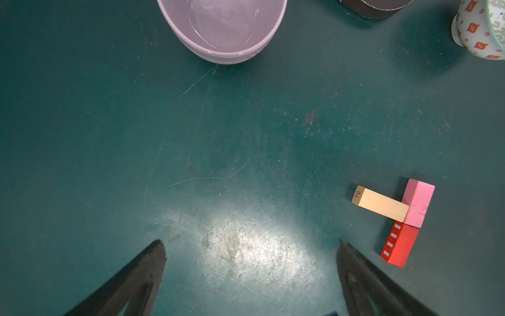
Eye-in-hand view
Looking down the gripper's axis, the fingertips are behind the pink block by 12.6 centimetres.
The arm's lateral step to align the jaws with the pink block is 23.2 centimetres right.
